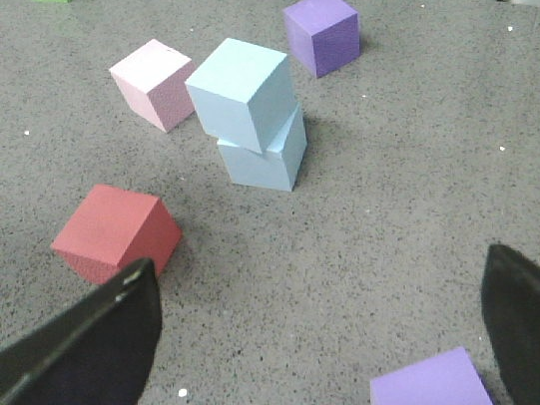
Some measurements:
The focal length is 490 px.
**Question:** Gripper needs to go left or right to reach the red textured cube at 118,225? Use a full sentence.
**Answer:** To bring the tool in line with the red textured cube at 118,225, nudge it left.

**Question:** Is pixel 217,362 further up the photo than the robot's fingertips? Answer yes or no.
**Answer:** No.

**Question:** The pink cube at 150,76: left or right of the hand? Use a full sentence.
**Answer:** Relative to the end effector, the pink cube at 150,76 falls on the left.

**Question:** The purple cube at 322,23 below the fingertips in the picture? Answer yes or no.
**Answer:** No.

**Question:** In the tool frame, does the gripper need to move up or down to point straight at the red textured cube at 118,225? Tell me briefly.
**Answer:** The gripper should go down.

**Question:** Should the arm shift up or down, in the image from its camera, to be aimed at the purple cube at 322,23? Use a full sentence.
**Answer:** As shown by the wrist cam, the gripper reaches the purple cube at 322,23 in aim by moving up.

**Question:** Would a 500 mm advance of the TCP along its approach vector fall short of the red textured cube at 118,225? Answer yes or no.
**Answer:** no

